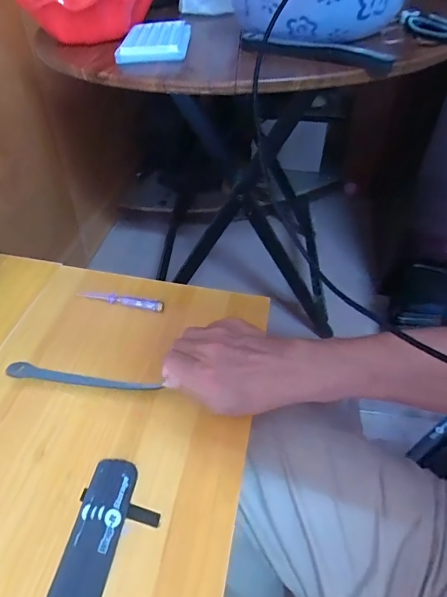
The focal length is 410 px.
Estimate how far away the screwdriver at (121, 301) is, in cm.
52.6
